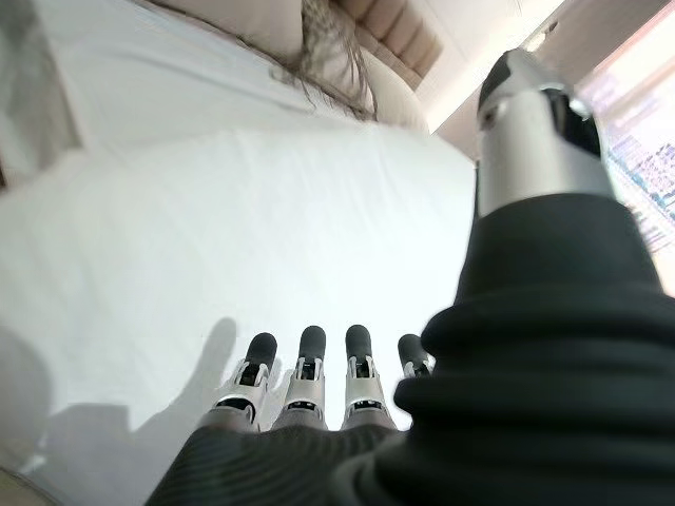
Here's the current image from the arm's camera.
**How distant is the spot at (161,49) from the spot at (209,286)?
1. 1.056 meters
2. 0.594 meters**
2

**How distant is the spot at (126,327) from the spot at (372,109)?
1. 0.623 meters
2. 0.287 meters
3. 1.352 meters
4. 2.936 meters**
3

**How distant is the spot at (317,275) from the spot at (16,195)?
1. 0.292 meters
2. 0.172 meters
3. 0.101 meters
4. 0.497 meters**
1

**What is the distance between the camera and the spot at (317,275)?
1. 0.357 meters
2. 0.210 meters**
1

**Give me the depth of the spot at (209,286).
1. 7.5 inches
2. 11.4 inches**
2

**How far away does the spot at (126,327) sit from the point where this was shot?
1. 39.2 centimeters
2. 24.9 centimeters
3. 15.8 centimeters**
2

